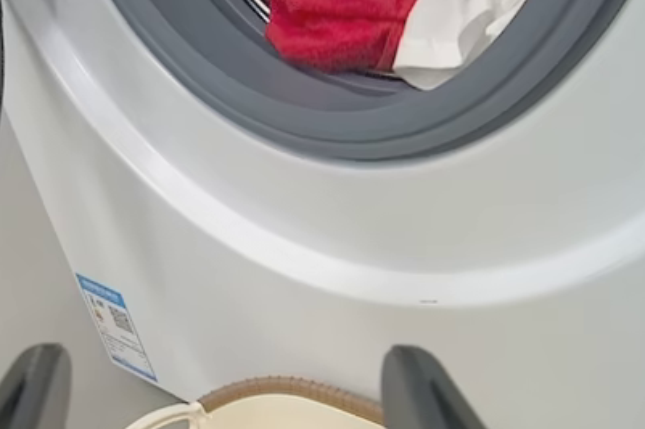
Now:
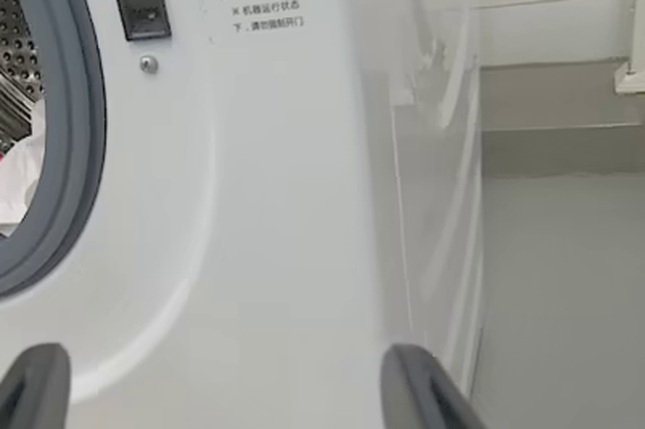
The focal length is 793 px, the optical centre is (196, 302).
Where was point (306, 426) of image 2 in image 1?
out of view
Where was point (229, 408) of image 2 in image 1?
out of view
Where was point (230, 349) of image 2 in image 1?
out of view
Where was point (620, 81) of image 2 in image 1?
out of view
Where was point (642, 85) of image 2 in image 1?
out of view
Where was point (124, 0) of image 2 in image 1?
out of view
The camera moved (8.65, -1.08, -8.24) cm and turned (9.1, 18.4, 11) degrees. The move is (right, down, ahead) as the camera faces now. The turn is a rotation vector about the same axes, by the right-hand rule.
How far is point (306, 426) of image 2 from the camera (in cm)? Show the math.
Match in image 1: out of view, so can't triangulate
Depth by eye ≈ 43.4 cm
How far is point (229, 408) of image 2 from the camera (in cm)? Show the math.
Match in image 1: out of view, so can't triangulate
Depth by eye ≈ 44.8 cm
